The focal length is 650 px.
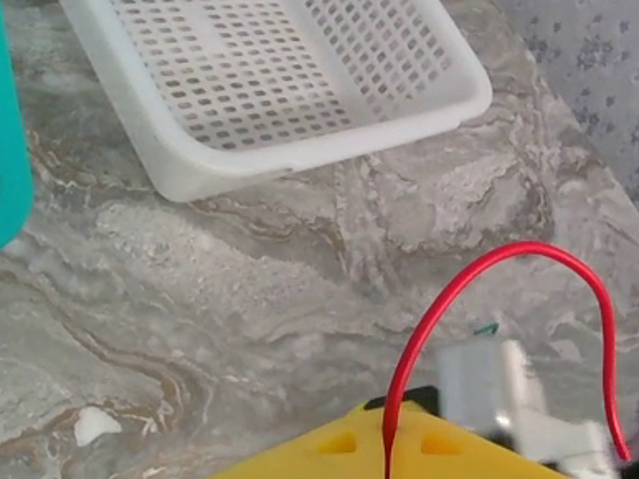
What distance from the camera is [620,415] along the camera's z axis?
0.508 meters

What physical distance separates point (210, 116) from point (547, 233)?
32.0 cm

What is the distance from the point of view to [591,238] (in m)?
0.607

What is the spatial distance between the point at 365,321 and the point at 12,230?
0.803 feet

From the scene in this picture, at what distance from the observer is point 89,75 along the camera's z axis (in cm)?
43.5

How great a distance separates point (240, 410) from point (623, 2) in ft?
2.049

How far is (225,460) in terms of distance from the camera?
1.172 feet

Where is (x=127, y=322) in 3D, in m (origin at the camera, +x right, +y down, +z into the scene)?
(-0.105, 0.046, 0.370)

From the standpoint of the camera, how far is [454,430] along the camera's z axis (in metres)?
0.082

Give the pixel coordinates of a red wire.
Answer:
(509, 251)

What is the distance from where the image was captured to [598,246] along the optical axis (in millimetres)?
605

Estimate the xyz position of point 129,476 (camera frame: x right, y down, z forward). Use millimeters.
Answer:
(-93, 117, 333)

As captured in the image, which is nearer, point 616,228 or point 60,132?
point 60,132

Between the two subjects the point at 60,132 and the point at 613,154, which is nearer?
the point at 60,132

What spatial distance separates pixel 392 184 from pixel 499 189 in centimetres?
12.2

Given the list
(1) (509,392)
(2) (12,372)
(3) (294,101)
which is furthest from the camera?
(3) (294,101)

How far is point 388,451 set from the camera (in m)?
0.078

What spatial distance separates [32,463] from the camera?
1.043ft
